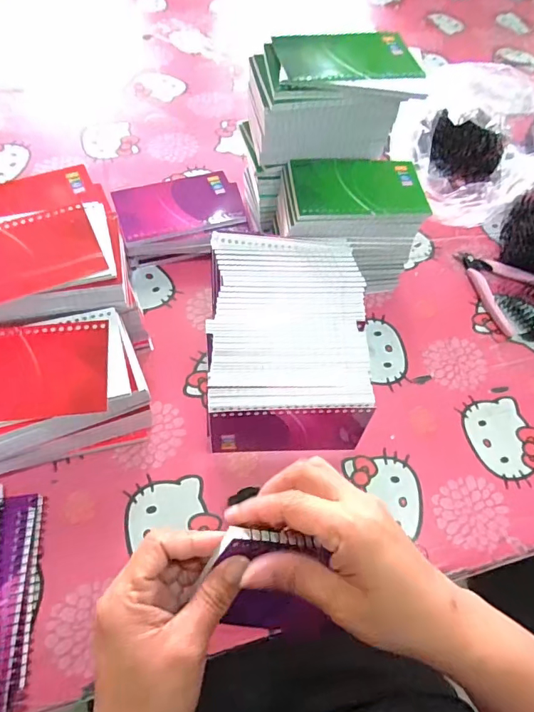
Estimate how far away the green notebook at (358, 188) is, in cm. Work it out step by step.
Endpoints: (290, 188), (421, 188)
Actual size ≈ 13.1 cm
Size in pixels = 421 - 290 = 131 px
Focal length ≈ 460 px
Distance = focal length × actual size / size in pixels = 460 × 13.1 / 131 = 46.0 cm
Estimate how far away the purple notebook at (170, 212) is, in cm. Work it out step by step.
Endpoints: (118, 221), (241, 196)
Actual size ≈ 13.8 cm
Size in pixels = √((241 - 118)² + (221 - 196)²) = 126 px
Distance = focal length × actual size / size in pixels = 460 × 13.8 / 126 = 50.4 cm
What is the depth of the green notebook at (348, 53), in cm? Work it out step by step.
Endpoints: (277, 58), (412, 54)
Actual size ≈ 12.6 cm
Size in pixels = √((412 - 277)² + (58 - 54)²) = 135 px
Distance = focal length × actual size / size in pixels = 460 × 12.6 / 135 = 42.9 cm
